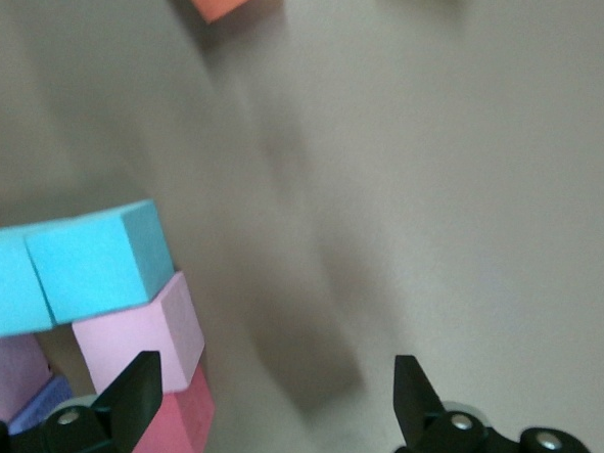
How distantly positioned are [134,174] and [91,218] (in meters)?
0.05

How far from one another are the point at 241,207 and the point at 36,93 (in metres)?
0.16

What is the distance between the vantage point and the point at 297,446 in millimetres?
341

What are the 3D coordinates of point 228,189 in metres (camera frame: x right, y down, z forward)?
(-0.054, -0.027, 0.292)

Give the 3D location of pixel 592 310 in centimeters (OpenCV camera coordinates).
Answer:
(24.0, 6.9, 32.4)

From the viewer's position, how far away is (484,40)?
0.907 feet

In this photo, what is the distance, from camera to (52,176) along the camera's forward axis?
0.28m

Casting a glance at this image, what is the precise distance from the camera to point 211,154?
11.28 inches

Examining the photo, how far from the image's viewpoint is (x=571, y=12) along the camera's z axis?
27.5cm

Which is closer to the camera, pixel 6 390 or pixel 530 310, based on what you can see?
pixel 6 390

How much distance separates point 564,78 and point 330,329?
257 millimetres

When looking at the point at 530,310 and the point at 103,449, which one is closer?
the point at 103,449

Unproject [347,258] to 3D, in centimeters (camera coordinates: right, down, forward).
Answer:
(3.6, 2.5, 30.7)

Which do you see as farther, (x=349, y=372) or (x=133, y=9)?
(x=349, y=372)

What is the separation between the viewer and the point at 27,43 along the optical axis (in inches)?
10.45

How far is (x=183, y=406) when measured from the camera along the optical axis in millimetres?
272

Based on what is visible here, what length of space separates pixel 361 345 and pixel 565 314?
171mm

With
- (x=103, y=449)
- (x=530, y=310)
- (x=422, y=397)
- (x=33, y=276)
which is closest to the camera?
(x=103, y=449)

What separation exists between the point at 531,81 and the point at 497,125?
3.9 cm

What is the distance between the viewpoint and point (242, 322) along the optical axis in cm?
31.5

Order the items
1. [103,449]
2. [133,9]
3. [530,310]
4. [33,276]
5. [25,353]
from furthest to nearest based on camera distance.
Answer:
1. [530,310]
2. [25,353]
3. [133,9]
4. [33,276]
5. [103,449]

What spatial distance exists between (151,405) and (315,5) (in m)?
0.26

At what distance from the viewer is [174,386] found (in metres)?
0.26
